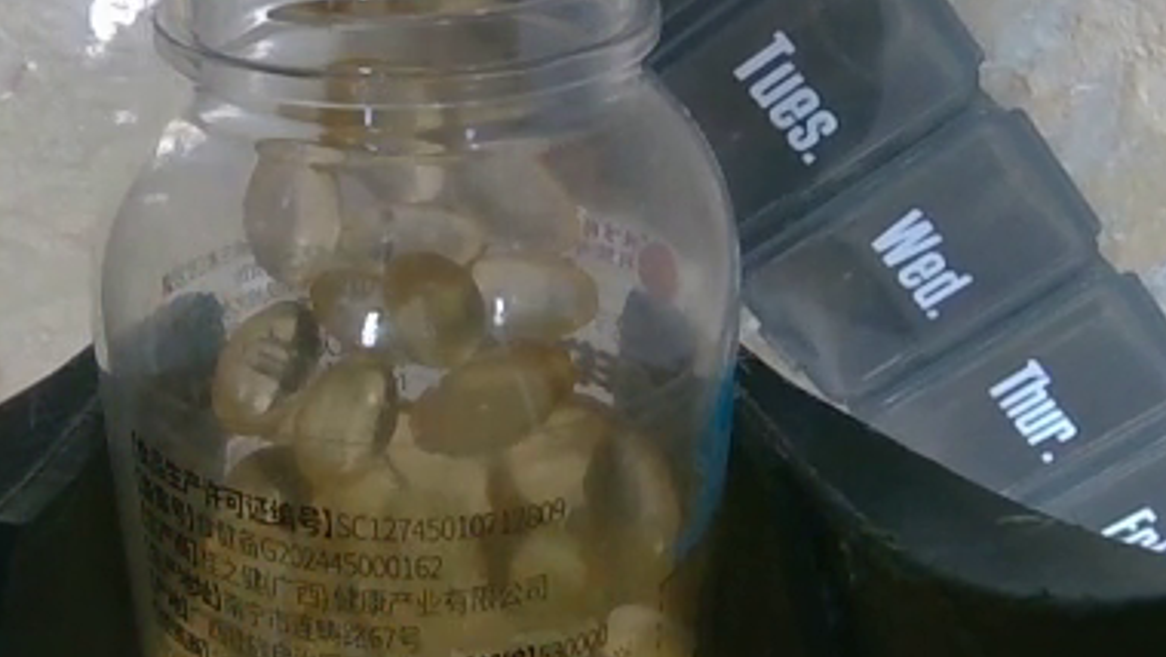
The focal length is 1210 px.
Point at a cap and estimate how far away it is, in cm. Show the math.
Location: (971, 222)
Edge pixels: (780, 352), (1059, 167)
Apparent span = √((1059 − 780)² + (352 − 167)²) = 335 px
Physical span ≈ 4.0 cm
Depth = focal length × physical span ÷ apparent span = 1210 × 4.0 ÷ 335 = 14.4 cm
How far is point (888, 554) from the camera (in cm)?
7.0
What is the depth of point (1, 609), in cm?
7.2
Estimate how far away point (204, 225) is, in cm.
8.8
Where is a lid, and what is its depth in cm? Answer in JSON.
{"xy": [805, 84], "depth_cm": 13.6}
